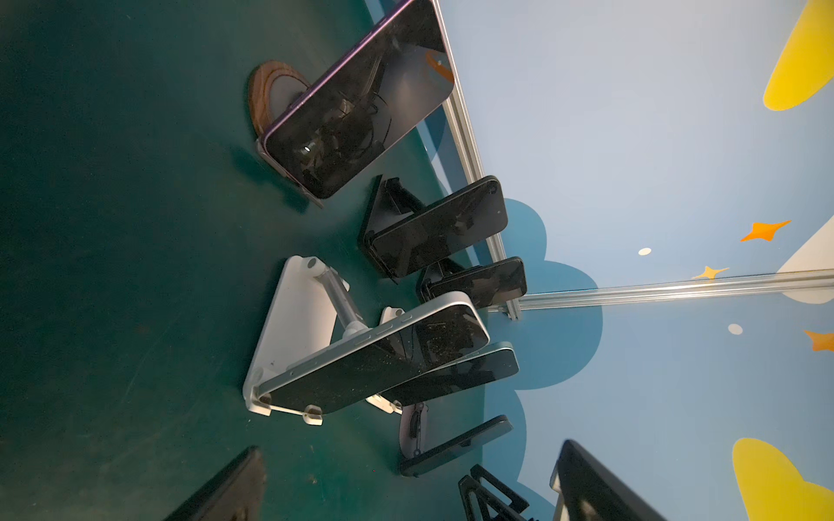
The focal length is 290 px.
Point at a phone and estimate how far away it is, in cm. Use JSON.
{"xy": [435, 333], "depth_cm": 17.2}
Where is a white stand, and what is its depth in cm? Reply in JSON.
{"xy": [296, 333], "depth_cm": 22.5}
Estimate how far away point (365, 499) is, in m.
0.295
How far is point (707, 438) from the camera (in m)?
0.606
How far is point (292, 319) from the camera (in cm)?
22.3
